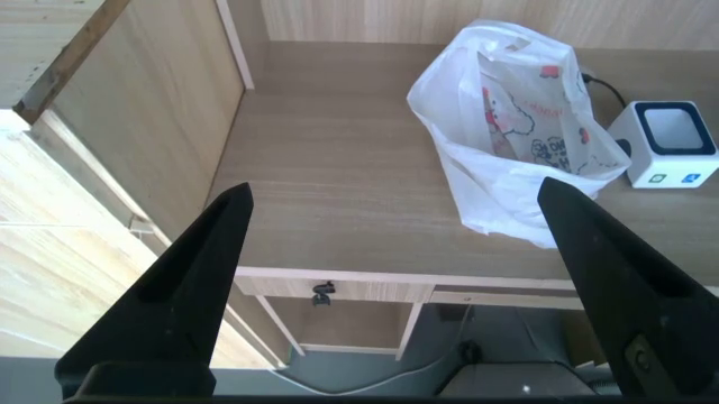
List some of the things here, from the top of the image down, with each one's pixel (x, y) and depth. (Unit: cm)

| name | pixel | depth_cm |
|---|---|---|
| white plastic bag | [506, 108] | 57.9 |
| wooden cabinet | [120, 120] | 32.1 |
| white electronic device | [669, 145] | 47.3 |
| black cable | [470, 352] | 103.7 |

